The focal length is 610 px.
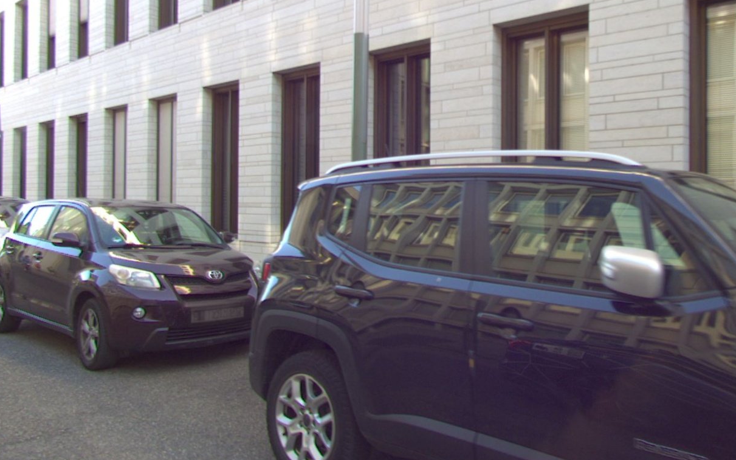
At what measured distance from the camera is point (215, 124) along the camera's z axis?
12.8m

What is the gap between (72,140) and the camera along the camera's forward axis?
17979 mm

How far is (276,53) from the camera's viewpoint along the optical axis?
35.5ft

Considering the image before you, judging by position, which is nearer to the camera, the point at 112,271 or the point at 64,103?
the point at 112,271

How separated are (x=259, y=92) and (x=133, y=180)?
5.32 metres

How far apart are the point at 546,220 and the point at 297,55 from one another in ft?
28.4

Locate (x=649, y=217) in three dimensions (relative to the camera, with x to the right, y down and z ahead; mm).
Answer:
(1038, -44, 2141)

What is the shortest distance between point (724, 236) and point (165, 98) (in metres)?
13.9

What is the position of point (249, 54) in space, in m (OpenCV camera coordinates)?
(-2.19, -3.20, 11.44)

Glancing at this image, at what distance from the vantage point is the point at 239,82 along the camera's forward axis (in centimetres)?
1200

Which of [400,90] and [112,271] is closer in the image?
[112,271]

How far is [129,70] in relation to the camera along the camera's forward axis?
49.3 feet

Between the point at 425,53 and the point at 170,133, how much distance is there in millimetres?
7551

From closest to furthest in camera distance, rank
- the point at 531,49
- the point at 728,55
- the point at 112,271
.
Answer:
the point at 112,271
the point at 728,55
the point at 531,49

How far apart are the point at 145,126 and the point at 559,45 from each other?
1038cm

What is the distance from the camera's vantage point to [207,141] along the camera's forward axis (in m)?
12.8

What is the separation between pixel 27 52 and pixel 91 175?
7649 millimetres

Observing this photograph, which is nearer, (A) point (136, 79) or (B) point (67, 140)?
(A) point (136, 79)

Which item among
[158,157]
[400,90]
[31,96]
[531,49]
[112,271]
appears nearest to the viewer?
[112,271]

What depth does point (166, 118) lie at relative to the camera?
14.3 m

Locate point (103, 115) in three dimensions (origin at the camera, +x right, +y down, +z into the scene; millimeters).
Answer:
(-6710, -2889, 16175)

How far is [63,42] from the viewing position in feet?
59.3

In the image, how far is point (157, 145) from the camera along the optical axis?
1455cm
